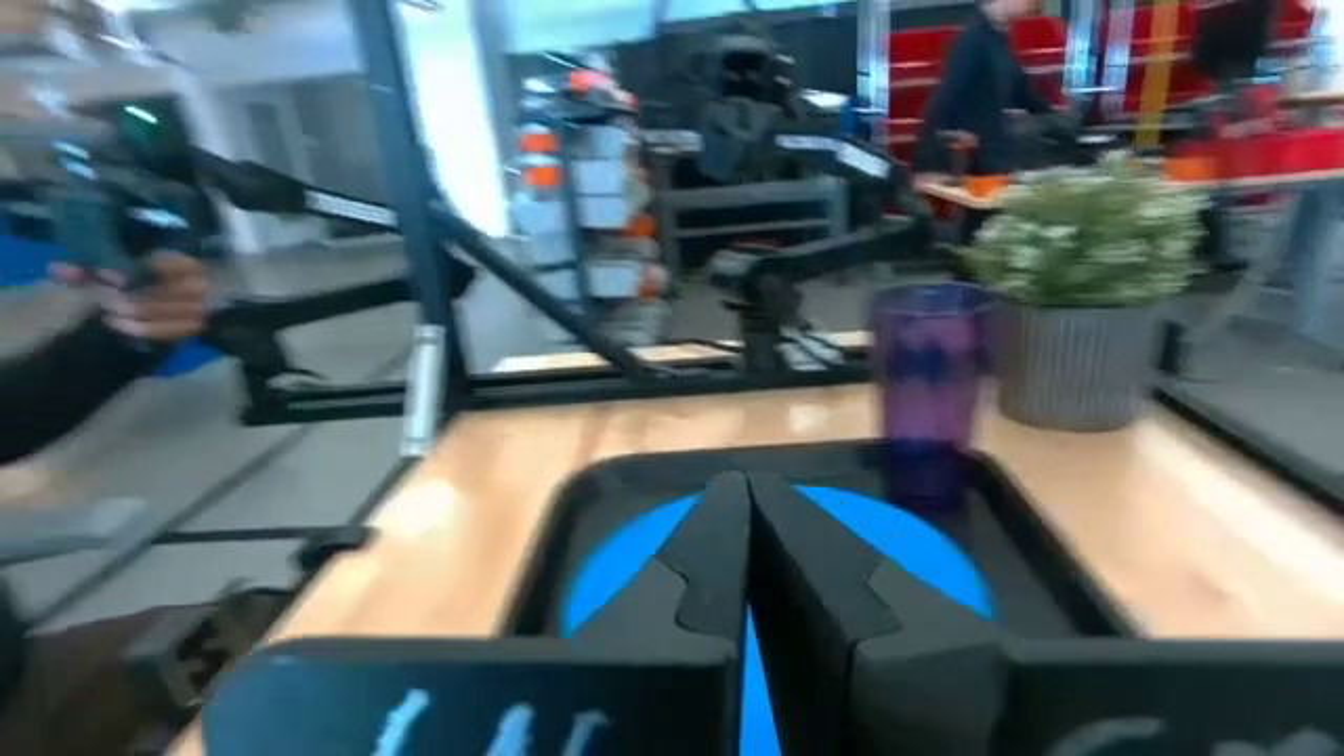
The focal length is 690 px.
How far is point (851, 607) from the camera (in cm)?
6.4
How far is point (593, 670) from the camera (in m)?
0.036
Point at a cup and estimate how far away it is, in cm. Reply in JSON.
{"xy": [931, 316], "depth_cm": 46.1}
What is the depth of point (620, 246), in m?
2.909
